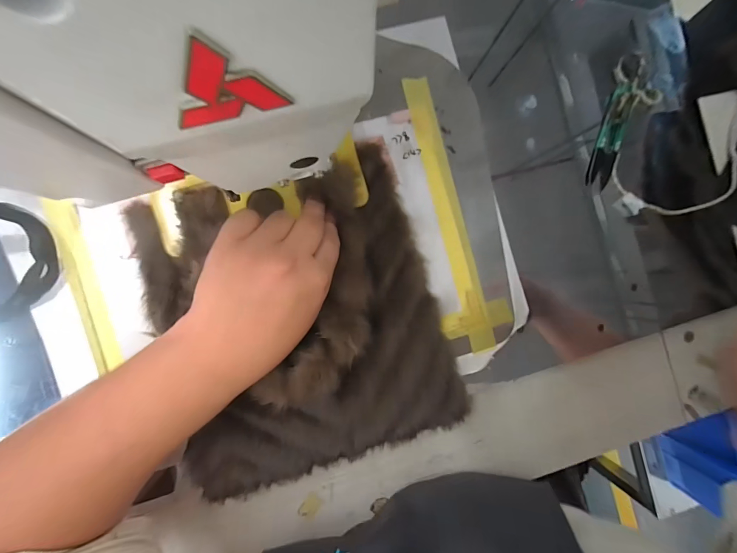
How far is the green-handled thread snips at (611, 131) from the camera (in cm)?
33.0
